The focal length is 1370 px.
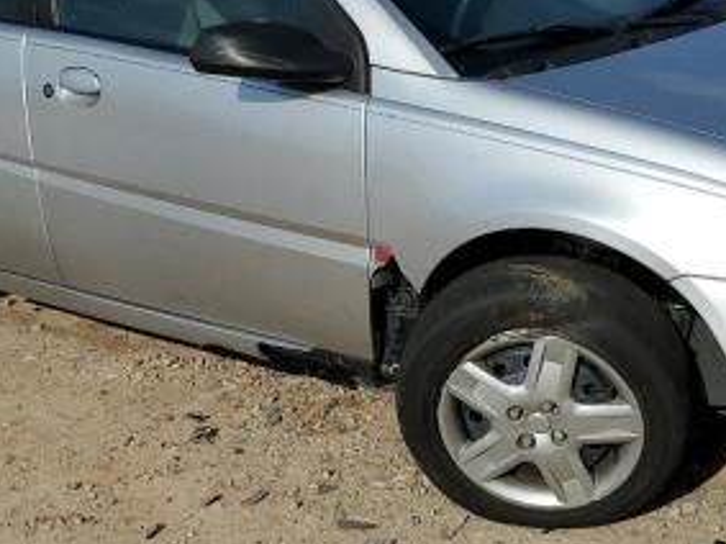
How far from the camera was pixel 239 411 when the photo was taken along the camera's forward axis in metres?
3.98

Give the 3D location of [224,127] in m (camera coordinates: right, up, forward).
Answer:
(-0.35, 0.36, 3.44)

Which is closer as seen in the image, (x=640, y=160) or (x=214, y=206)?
(x=640, y=160)

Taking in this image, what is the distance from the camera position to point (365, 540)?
3.31 metres

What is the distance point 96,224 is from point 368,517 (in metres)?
1.13

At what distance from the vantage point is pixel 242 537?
3.38 meters

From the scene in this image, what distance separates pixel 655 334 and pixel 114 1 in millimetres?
1777

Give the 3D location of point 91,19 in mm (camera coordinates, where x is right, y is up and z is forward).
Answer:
(-746, 696, 3790)

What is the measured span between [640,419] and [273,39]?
1.21 meters

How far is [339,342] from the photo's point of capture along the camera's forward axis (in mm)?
3497

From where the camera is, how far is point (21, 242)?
4077 mm

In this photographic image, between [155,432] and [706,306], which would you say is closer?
[706,306]

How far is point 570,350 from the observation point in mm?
3032

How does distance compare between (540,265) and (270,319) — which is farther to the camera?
(270,319)

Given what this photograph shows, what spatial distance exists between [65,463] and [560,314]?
60.5 inches

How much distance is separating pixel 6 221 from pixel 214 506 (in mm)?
1141

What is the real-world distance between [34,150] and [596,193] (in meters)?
1.74

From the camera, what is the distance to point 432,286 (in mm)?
3268

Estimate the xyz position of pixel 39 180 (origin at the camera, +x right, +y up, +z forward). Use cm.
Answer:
(-91, 26, 391)

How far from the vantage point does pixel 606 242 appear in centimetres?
289

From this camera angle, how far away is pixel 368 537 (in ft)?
10.9
